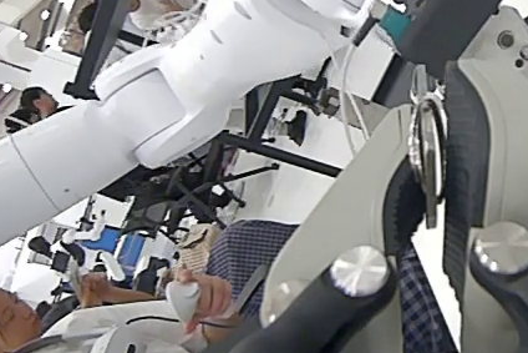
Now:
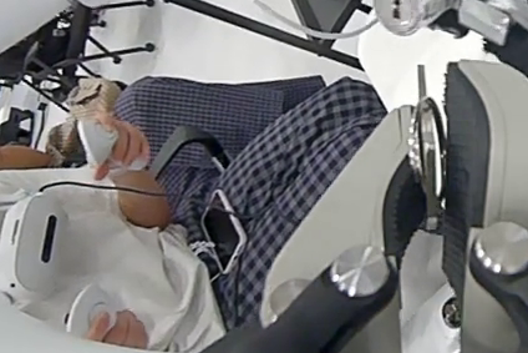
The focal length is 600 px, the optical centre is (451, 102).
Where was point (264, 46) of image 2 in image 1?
hidden
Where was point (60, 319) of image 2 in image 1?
out of view
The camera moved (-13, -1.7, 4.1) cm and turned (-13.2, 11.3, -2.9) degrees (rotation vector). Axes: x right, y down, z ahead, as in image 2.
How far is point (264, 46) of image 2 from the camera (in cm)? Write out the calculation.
Same point in image 1: hidden, so can't triangulate
Estimated depth: about 243.7 cm
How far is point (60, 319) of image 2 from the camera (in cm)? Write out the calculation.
Same point in image 1: out of view, so can't triangulate
Estimated depth: about 79.7 cm
